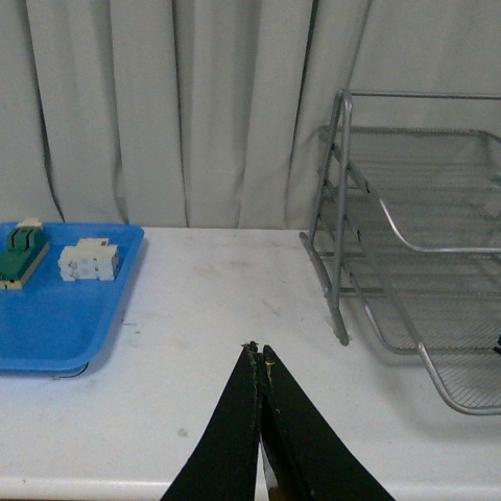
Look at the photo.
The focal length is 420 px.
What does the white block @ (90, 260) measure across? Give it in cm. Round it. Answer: About 8 cm.
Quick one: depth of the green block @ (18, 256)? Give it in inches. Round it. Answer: Close to 24 in.
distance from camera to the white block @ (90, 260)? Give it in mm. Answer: 586 mm.
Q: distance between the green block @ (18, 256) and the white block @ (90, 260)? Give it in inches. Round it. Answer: Approximately 5 in.
